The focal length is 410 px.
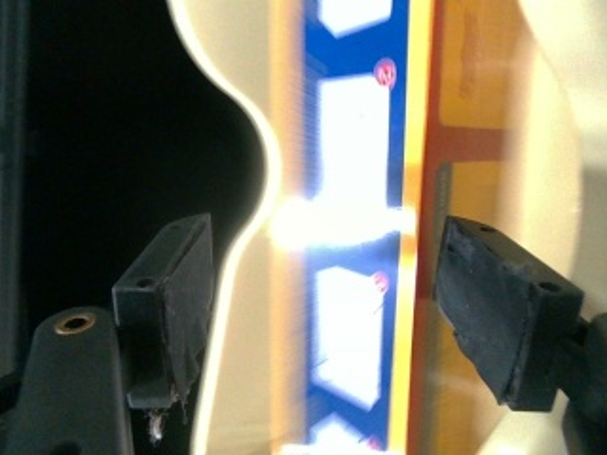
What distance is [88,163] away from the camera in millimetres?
774

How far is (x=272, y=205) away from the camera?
219 mm

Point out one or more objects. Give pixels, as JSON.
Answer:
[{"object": "box", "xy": [357, 143]}]

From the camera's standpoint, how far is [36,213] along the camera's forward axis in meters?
0.775

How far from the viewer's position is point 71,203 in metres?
0.787

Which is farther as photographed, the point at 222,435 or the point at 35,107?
the point at 35,107

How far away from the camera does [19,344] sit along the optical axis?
0.815 metres

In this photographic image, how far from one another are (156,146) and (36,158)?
0.224 metres

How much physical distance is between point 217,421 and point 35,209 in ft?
2.396

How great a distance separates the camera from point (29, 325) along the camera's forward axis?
81.8cm

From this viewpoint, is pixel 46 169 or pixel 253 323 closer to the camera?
pixel 253 323

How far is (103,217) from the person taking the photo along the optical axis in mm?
803

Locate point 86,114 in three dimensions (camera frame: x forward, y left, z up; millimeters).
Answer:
(751, 407, 212)

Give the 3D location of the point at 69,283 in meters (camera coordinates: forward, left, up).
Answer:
(0.827, 0.485, -0.116)

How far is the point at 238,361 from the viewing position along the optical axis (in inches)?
9.07

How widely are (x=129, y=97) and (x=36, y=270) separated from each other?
395 millimetres

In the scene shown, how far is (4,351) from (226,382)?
2.719 ft
